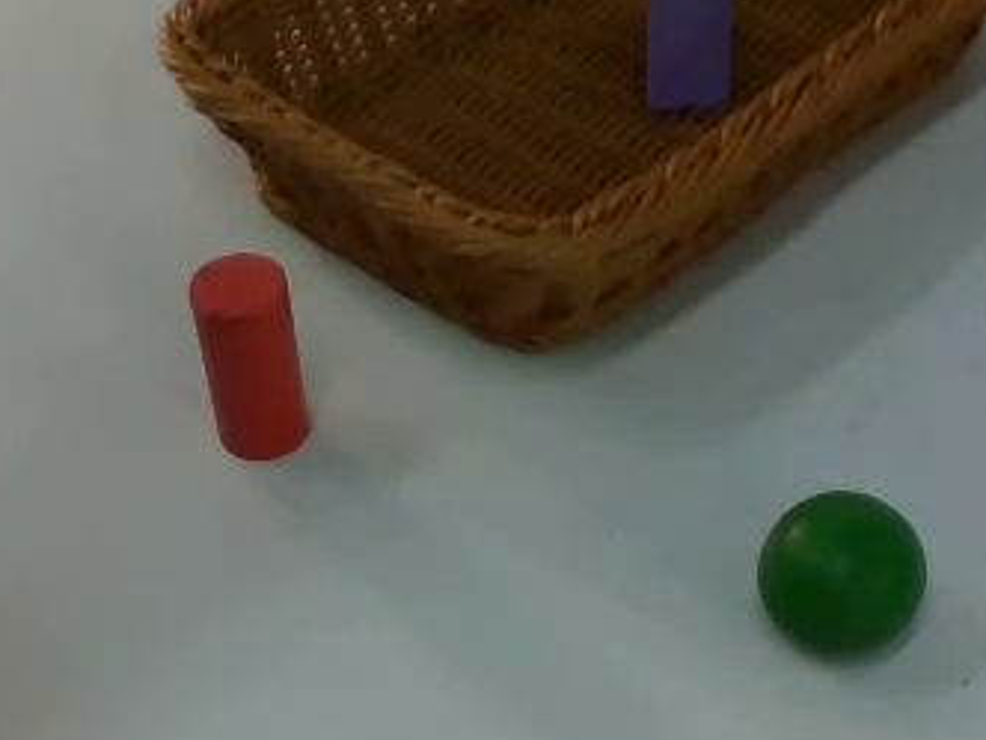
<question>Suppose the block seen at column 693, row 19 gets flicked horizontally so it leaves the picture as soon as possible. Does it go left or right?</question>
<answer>right</answer>
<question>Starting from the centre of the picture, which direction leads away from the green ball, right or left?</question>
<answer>left</answer>
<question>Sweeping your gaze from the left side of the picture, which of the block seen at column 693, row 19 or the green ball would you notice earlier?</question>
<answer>the block</answer>
